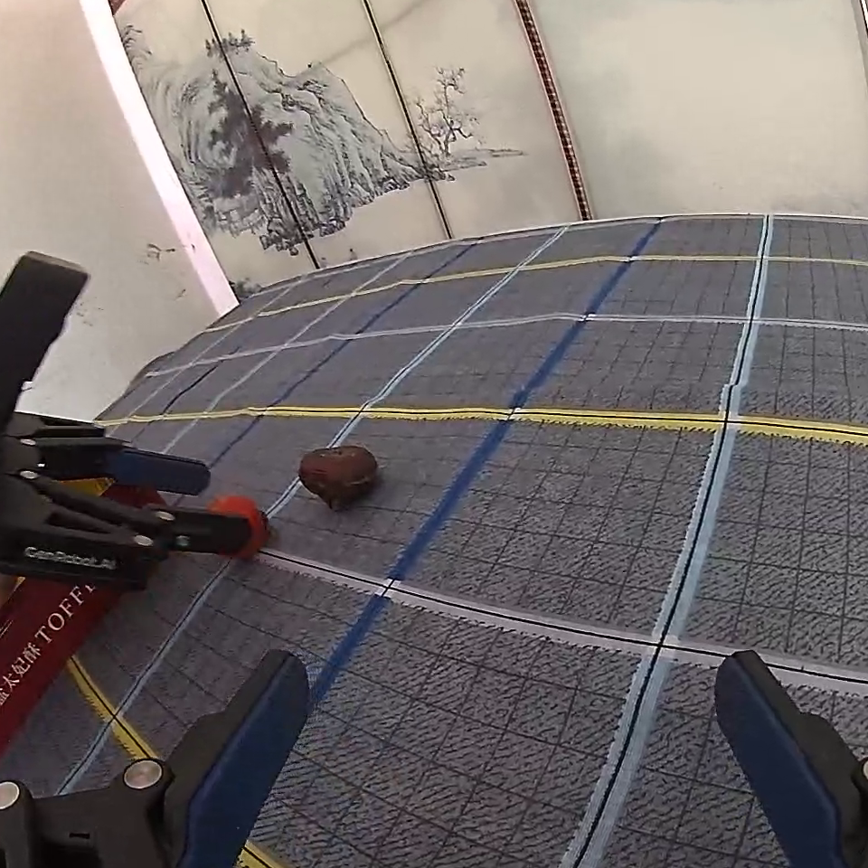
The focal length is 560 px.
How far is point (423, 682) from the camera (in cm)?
17.1
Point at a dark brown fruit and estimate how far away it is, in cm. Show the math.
Location: (335, 475)
Opposite edges: (334, 446), (344, 507)
Size in the image = sqrt((344 - 334)**2 + (507 - 446)**2) = 62 px
Physical size ~ 2.9 cm
Distance = focal length * physical size / size in the image = 560 * 2.9 / 62 = 26.2 cm
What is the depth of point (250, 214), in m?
1.41
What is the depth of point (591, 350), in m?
0.30
